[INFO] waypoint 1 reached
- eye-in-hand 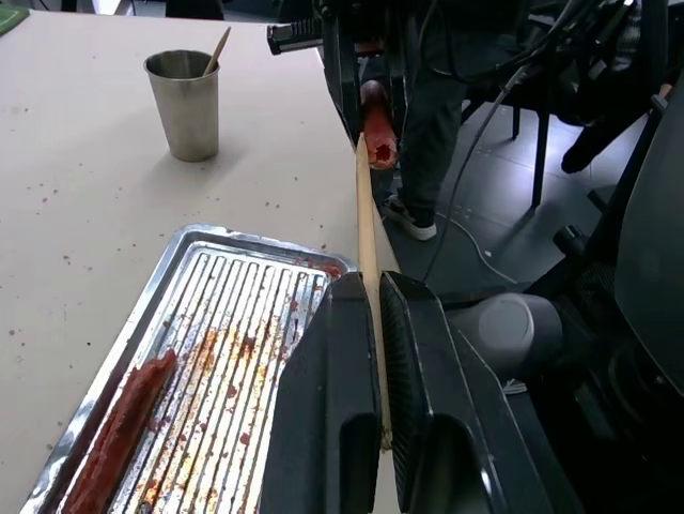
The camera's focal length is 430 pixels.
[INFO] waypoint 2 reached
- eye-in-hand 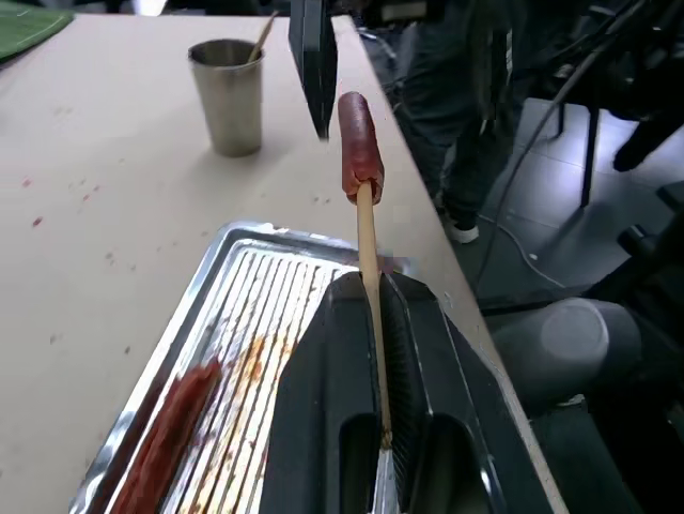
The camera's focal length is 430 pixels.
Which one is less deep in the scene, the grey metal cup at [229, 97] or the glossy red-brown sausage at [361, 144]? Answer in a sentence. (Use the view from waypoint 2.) The closer one is the glossy red-brown sausage.
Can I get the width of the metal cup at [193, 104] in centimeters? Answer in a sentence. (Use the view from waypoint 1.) I'd say 5.3 cm.
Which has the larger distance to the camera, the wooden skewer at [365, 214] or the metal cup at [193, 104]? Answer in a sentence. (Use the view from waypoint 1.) The metal cup is more distant.
